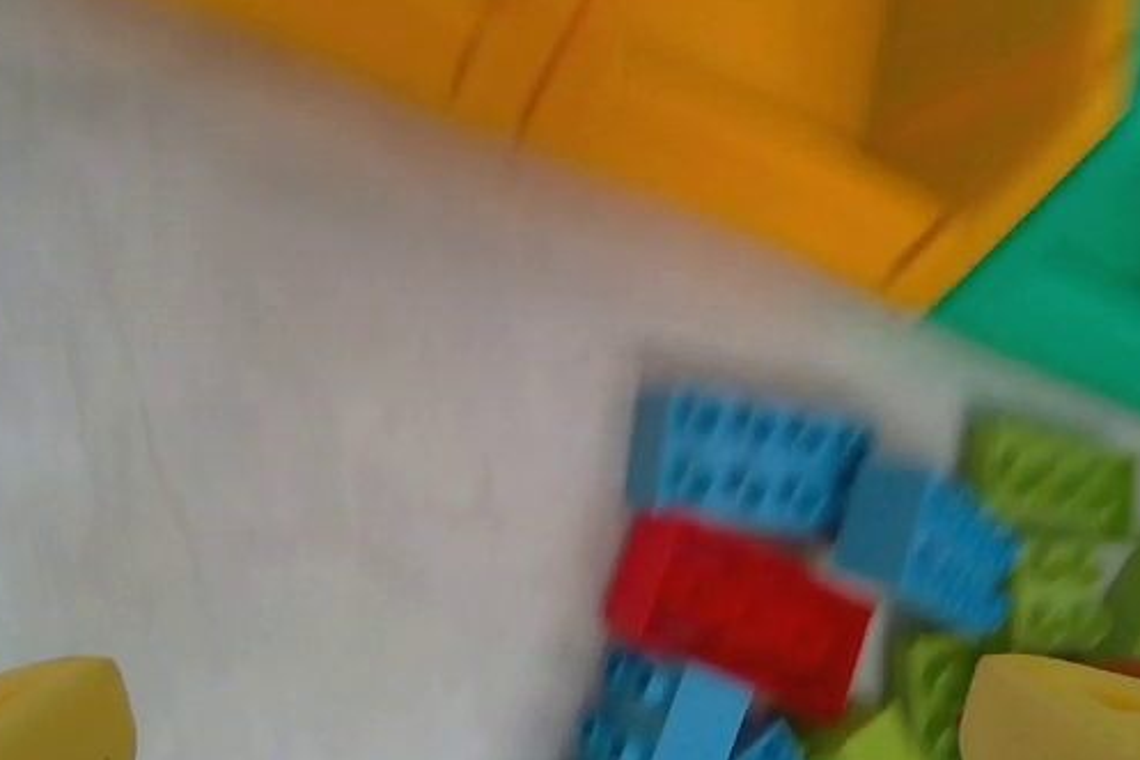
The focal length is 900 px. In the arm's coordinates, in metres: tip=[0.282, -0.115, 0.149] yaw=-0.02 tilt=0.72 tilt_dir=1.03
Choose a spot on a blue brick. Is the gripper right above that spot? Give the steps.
Blue brick: pixel (748, 460)
Going straight down, the gripper lands at: (324, 595)
Offset right in the picture ≈ 0.100 m
Offset up in the picture ≈ 0.031 m
Picture right, in the arm's axes = (cos(yaw), sin(yaw)) = (cos(-0.02), sin(-0.02)) = (1.000, -0.020)
Picture up, in the arm's axes = (-sin(yaw), cos(yaw)) = (0.020, 1.000)
Move = offset right × picture right + offset up × picture up = 0.100 × (1.000, -0.020) + 0.031 × (0.020, 1.000) = (0.101, 0.029) m
Target = tip + move = (0.282, -0.115) + (0.101, 0.029) = (0.383, -0.086) m
Length of the move = √(0.101² + 0.029²) = 0.105 m
Lined up (within 0.02 m)? 0.105 ≥ 0.02, so no
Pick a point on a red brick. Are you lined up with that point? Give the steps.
Red brick: pixel (737, 614)
Going straight down, the gripper lands at: (324, 595)
Offset right in the picture ≈ 0.096 m
Offset up in the picture ≈ -0.007 m
Picture right, in the arm's axes = (cos(yaw), sin(yaw)) = (cos(-0.02), sin(-0.02)) = (1.000, -0.020)
Picture up, in the arm's axes = (-sin(yaw), cos(yaw)) = (0.020, 1.000)
Move = offset right × picture right + offset up × picture up = 0.096 × (1.000, -0.020) + (-0.007) × (0.020, 1.000) = (0.096, -0.009) m
Target = tip + move = (0.282, -0.115) + (0.096, -0.009) = (0.378, -0.124) m
Length of the move = √(0.096² + (-0.009)²) = 0.096 m
Lined up (within 0.02 m)? 0.096 ≥ 0.02, so no
